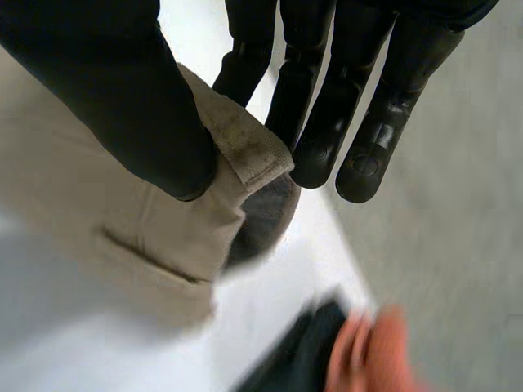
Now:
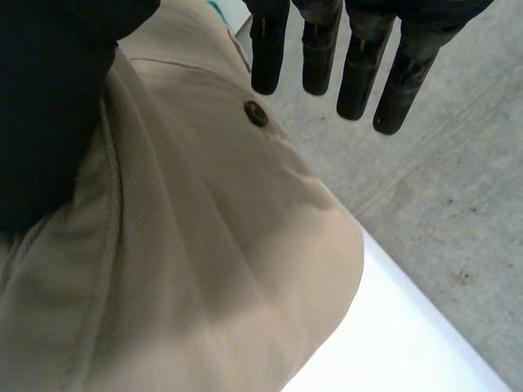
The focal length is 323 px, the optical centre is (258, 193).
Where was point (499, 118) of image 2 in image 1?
out of view
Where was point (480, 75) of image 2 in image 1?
out of view
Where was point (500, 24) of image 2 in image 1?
out of view
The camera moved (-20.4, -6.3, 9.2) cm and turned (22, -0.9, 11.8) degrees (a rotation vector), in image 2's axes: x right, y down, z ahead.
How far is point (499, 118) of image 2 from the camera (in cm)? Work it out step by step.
Match in image 1: out of view, so can't triangulate
Estimated depth ≈ 56.4 cm
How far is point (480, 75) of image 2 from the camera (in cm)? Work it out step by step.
Match in image 1: out of view, so can't triangulate
Estimated depth ≈ 58.5 cm
